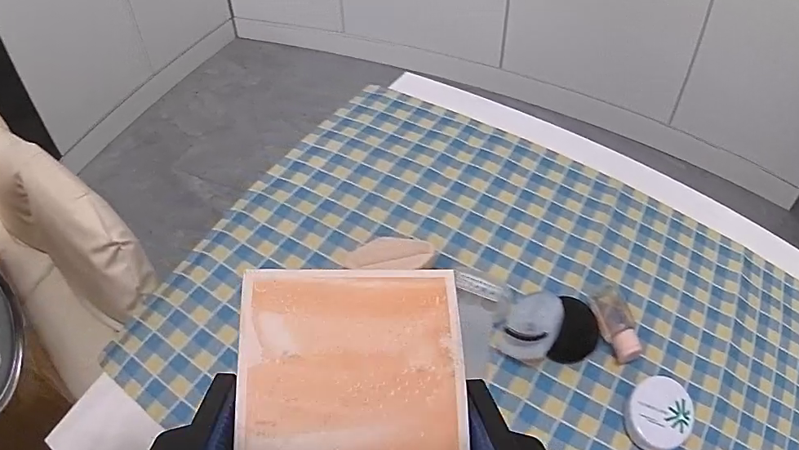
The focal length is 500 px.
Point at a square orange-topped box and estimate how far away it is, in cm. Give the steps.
Position in the image: (352, 398)
Edge pixels: (237, 380), (464, 381)
Span in the image = sqrt((464 - 237)^2 + (381 - 380)^2) = 227 px
True span: about 4.8 cm
Depth = focal length * true span / span in the image = 500 * 4.8 / 227 = 10.6 cm
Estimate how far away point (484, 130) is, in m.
0.503
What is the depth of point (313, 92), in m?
1.341
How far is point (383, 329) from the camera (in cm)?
10.8
